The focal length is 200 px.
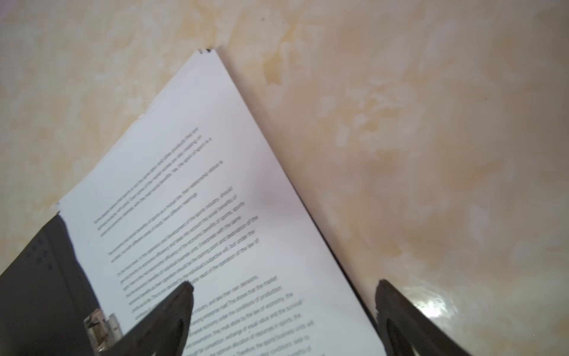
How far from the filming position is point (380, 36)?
119 mm

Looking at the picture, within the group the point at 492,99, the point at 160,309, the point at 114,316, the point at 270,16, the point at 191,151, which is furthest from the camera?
the point at 114,316

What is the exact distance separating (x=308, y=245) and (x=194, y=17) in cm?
18.6

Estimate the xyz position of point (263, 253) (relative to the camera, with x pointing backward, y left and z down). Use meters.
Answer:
(-0.142, 0.013, 0.050)

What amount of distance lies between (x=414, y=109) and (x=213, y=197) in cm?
14.4

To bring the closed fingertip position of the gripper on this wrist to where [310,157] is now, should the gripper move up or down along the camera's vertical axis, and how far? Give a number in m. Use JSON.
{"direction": "up", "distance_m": 0.063}

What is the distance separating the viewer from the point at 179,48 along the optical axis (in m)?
0.164

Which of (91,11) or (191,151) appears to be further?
(91,11)

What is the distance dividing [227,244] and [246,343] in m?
0.069

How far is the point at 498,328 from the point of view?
10.3cm

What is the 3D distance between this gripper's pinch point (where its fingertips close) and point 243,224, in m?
0.062

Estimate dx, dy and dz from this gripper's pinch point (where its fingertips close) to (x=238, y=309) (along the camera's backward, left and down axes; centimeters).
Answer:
(-5.4, 3.2, 4.1)

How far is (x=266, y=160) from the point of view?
141 mm

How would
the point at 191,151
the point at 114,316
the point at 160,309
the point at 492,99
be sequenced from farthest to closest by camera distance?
the point at 114,316
the point at 191,151
the point at 492,99
the point at 160,309

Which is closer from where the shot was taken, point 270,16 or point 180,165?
point 270,16

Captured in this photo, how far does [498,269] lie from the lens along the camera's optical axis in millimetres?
103

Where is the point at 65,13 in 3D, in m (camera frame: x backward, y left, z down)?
(-0.208, 0.227, -0.161)

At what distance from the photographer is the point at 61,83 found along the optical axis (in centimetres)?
21.1

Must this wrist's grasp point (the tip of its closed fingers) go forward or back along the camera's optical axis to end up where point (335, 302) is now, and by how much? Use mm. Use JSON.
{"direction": "forward", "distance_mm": 33}

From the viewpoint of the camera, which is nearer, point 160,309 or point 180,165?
point 160,309

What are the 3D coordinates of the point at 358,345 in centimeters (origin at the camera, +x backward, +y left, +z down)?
(-12.3, -4.7, 9.7)

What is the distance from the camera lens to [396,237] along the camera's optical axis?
0.117 metres

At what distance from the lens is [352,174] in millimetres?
124

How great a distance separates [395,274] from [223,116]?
0.152 meters

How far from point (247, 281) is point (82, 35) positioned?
276 millimetres

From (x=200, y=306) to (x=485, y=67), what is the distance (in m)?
0.234

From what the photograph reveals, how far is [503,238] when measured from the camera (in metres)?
0.102
